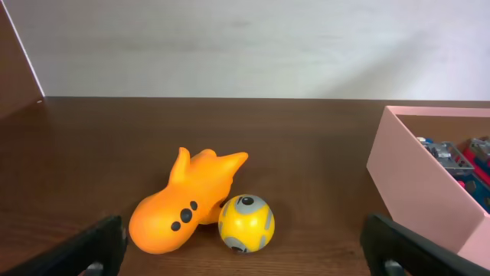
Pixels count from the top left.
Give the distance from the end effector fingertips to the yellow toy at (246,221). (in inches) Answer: Roughly 6.0 inches
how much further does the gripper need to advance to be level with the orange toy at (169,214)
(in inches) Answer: Roughly 4.3 inches
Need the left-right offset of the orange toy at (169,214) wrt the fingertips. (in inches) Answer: 2.8 inches to the left
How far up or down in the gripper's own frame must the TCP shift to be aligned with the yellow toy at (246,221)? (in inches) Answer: 4.1 inches down
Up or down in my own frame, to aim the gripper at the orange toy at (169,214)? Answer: Down
